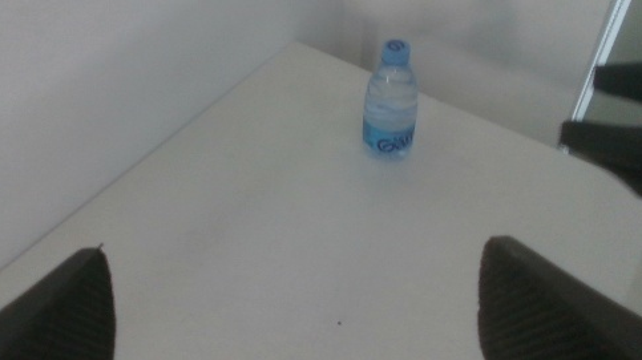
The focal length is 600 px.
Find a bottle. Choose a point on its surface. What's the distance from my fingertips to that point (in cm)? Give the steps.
Where the fingertips would meet: at (300, 280), depth ~ 11.9 cm
Bottle: at (391, 88), depth ~ 68.6 cm
Forward = object depth - fingertip depth = 68.6 - 11.9 = 56.7 cm
Right of the fingertips ~ 12.2 cm
Down from the fingertips ~ -8.3 cm
Straight-line distance = sqrt(forward**2 + right**2 + down**2) = sqrt(56.7**2 + 12.2**2 + (-8.3)**2) = 58.6 cm
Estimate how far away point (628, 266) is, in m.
0.639
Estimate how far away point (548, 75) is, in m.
0.885
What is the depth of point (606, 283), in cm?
62.7
